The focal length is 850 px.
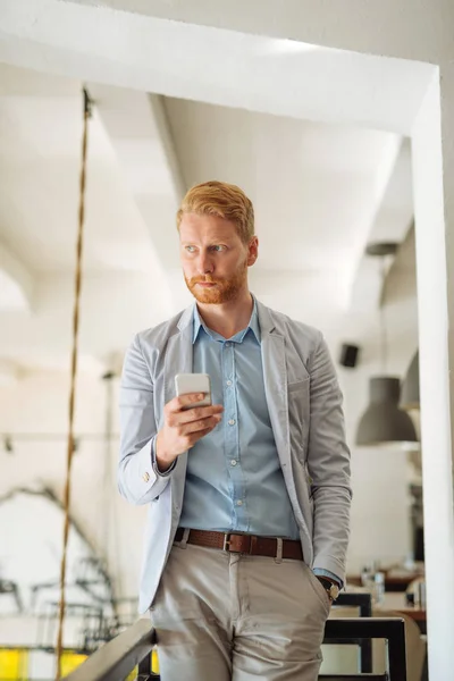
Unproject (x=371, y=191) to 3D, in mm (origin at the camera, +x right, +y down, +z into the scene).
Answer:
(810, -836, 4758)

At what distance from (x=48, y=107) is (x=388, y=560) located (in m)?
5.16

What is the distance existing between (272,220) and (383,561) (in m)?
3.62

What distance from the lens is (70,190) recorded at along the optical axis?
4.95 meters

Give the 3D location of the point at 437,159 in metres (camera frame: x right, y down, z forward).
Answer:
(0.48, -0.41, 1.92)

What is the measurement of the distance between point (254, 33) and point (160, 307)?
18.0 ft

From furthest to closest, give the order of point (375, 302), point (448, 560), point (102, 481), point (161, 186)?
point (102, 481)
point (375, 302)
point (161, 186)
point (448, 560)

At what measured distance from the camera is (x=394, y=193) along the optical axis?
13.6 ft

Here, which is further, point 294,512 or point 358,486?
point 358,486

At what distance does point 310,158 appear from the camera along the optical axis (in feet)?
14.1

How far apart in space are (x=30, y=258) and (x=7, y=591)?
4.60m

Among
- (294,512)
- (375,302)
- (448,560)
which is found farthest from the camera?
(375,302)

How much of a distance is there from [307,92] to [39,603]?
8526 millimetres

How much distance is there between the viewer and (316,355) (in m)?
1.65

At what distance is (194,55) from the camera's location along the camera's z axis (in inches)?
76.9

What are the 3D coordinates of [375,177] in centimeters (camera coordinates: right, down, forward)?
(79, -87, 453)

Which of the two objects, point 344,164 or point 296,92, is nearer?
point 296,92

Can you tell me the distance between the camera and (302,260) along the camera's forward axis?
6.23 meters

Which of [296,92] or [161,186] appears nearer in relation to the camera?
[296,92]

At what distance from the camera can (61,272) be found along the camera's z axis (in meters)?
7.08

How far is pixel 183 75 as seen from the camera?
202 cm

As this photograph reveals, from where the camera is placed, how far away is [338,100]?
6.84 ft

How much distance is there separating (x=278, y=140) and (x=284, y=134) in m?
0.07
